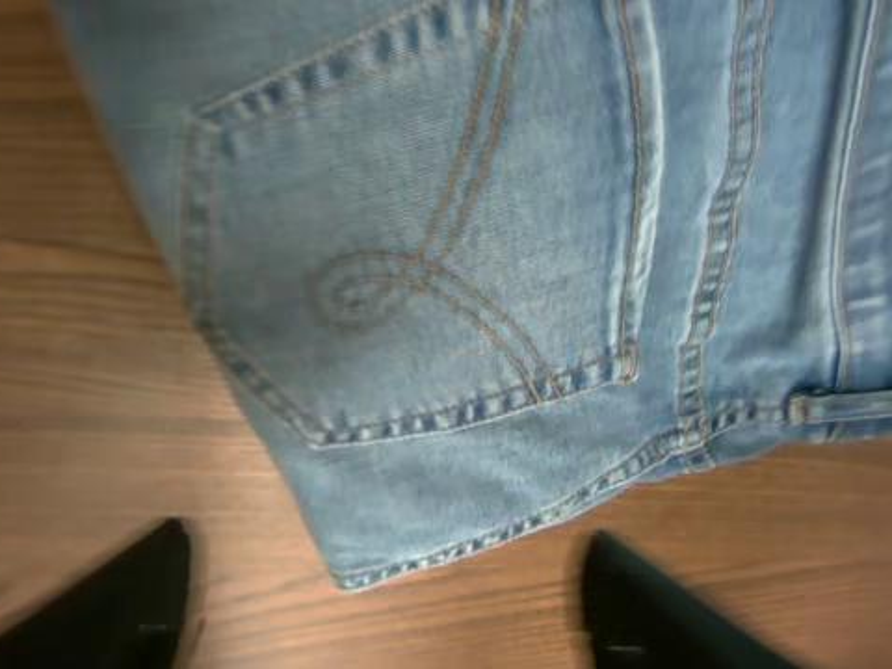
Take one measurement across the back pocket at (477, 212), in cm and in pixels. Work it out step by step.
Actual size ≈ 17.8 cm
Edges: (181, 246), (656, 193)
Size in the image = sqrt((656 - 181)^2 + (246 - 193)^2) = 478 px
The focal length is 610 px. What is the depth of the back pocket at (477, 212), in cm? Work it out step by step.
Distance from the camera = focal length * actual size / size in the image = 610 * 17.8 / 478 = 22.7 cm
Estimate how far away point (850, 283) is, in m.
0.268
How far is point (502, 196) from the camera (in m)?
0.222
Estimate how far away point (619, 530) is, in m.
0.322
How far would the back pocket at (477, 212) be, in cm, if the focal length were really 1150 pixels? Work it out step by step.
Distance from the camera = focal length * actual size / size in the image = 1150 * 17.8 / 478 = 42.8 cm
